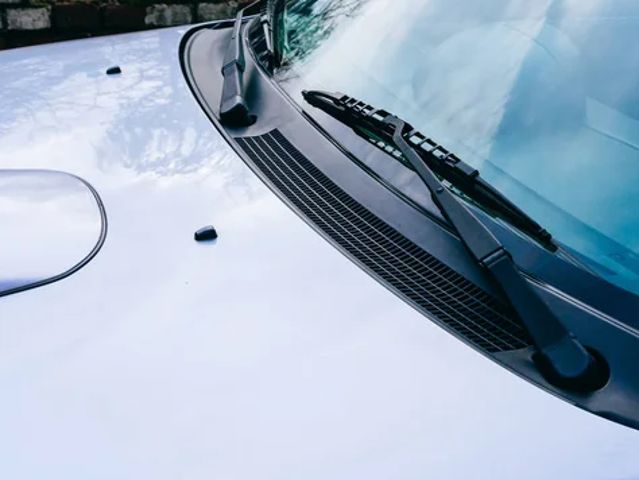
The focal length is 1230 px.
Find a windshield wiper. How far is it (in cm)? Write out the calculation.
Position in the image: (481, 250)
Edges: (317, 91), (597, 387)
Apparent size = √((597 - 317)² + (387 - 91)²) = 407 px
True size ≈ 52.0 cm
Distance from the camera = focal length · true size / apparent size = 1230 · 52.0 / 407 = 157.1 cm
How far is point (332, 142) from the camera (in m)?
1.869
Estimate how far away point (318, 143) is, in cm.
188.3
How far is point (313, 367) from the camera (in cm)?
147.5
